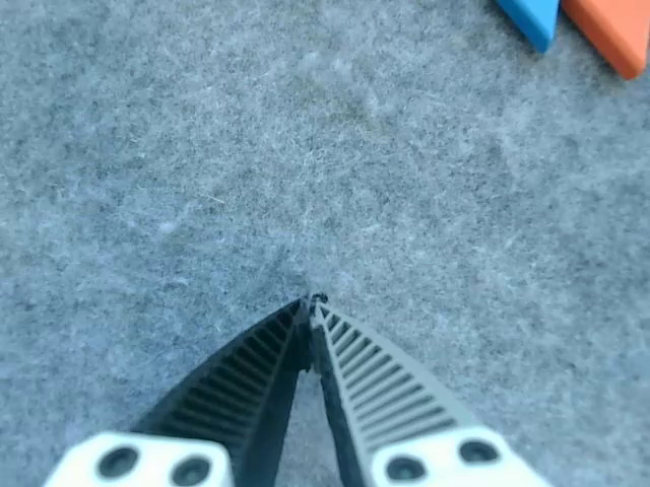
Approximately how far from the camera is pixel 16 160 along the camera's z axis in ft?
0.46

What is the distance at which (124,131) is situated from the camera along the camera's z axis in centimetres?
14.0

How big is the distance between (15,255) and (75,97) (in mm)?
51

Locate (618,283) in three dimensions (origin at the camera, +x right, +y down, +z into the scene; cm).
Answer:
(8.1, 1.0, 12.7)

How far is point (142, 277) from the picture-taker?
0.447ft

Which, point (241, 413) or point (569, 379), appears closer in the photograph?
point (241, 413)

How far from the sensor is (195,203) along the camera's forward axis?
13.7cm

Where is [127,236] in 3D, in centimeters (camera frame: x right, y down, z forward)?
(-5.9, -0.3, 13.7)

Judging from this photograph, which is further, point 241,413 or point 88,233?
point 88,233

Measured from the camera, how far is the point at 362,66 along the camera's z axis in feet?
0.45

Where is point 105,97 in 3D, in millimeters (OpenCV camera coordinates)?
(-68, -45, 142)

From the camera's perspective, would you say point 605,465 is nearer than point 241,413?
No

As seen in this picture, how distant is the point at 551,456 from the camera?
0.408 ft

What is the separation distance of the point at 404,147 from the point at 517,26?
0.158 ft

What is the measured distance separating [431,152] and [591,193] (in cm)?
4.6

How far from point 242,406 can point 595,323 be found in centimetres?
9.8

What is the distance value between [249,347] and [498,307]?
0.230 feet

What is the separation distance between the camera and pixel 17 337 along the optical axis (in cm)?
13.7

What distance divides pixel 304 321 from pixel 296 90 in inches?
2.70

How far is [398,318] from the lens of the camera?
0.13 m

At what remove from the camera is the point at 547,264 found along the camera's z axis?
0.422ft
